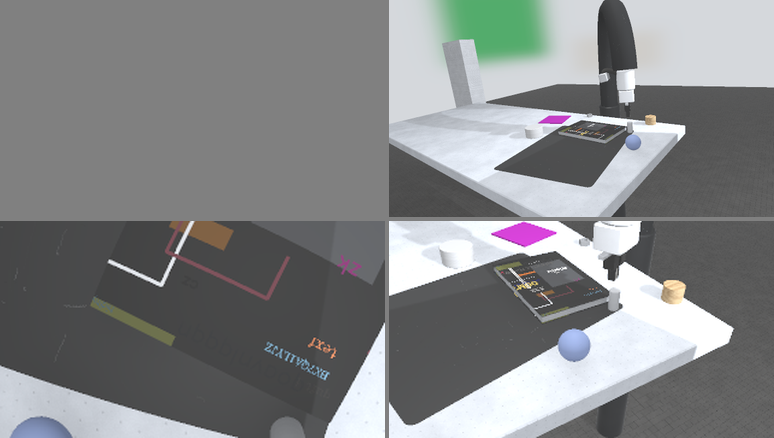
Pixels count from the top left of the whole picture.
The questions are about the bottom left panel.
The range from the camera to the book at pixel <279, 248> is 5.6 inches.
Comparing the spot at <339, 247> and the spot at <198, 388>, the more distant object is the spot at <198, 388>.
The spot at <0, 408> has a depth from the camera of 7.8 inches.
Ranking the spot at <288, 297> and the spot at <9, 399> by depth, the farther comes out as the spot at <9, 399>.
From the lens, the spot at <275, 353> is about 5.8 inches away.
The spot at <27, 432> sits 6.2 inches from the camera.
